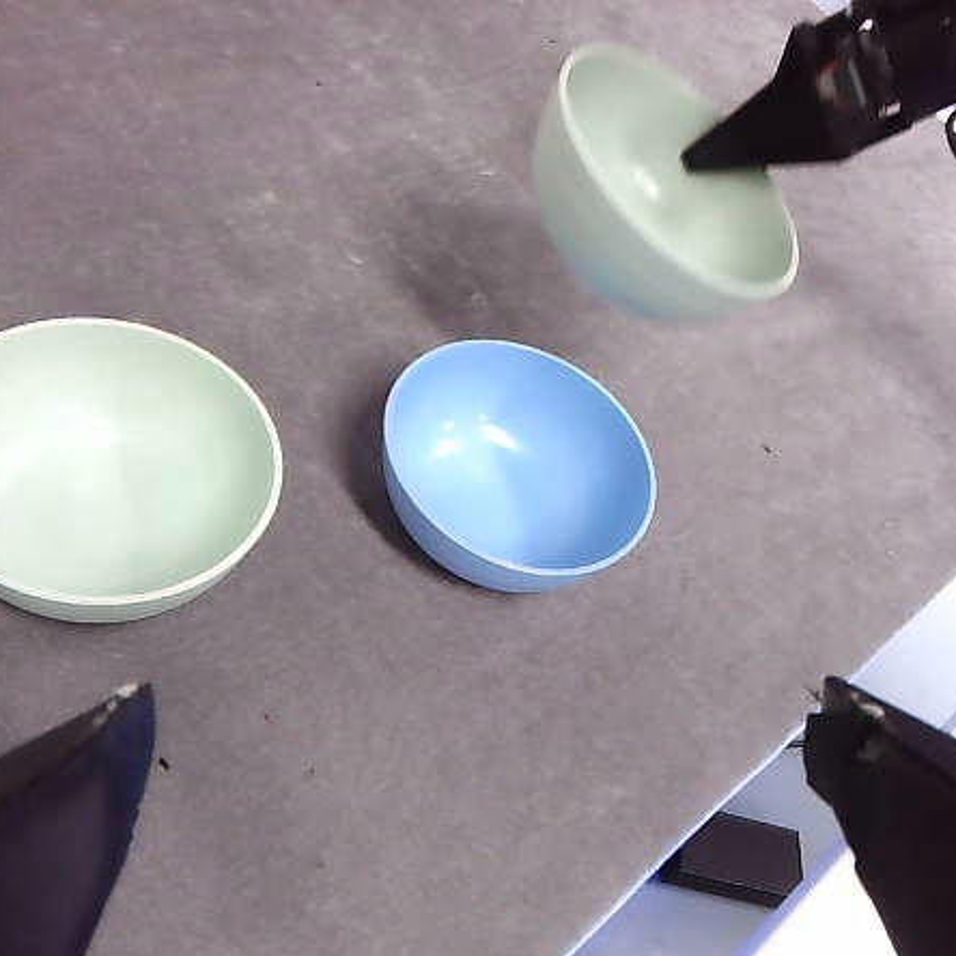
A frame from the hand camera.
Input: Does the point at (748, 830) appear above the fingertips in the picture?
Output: no
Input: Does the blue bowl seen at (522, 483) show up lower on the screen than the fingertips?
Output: no
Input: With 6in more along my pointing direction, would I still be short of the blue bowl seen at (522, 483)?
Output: yes
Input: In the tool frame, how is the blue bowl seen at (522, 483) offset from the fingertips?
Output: 1.8cm to the right, 9.1cm down and 37.3cm forward
